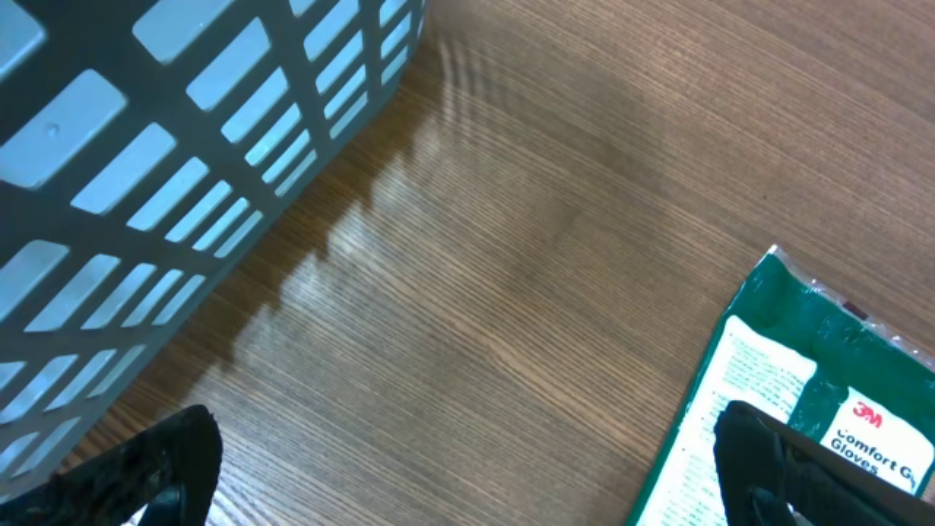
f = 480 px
**Is the green package on the gripper's right or left side?**
right

**how far forward along the gripper's pointing direction is the green package relative to the finger tips
[centimeters]**
about 13.7 cm

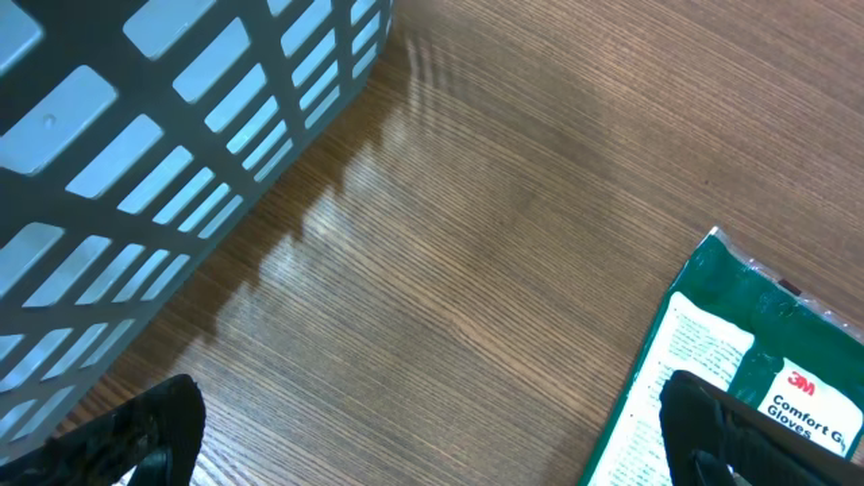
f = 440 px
**Is the green package on the gripper's right or left side?**
right

**how far forward along the gripper's pointing direction is the green package relative to the finger tips
[centimeters]**
about 13.7 cm

